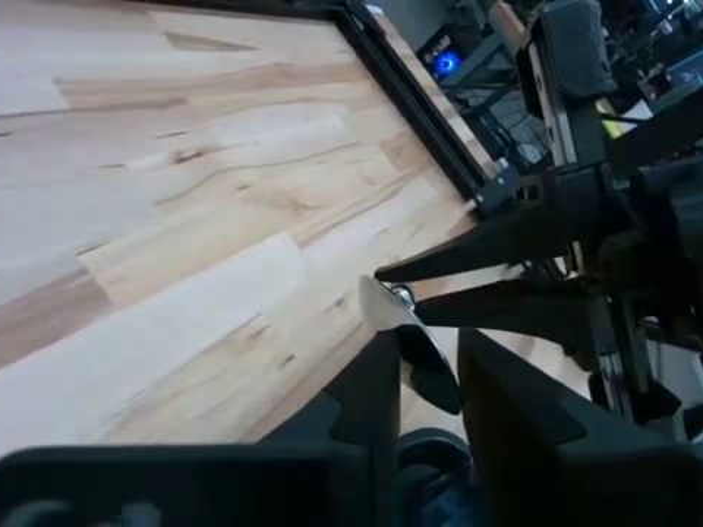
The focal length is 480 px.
**Question:** Give the depth of the point at (437, 161) relative to the camera. (Unit: cm) Reply in plain English.
**Answer:** 65.1 centimeters or so.

**Question:** Range to the point at (57, 371) (cm)? Reply in plain English.
**Answer:** 24.5 centimeters, roughly.

**Question:** What is the distance between the camera and the point at (579, 346) (cm)? Reply in plain English.
**Answer:** Around 16.9 centimeters.

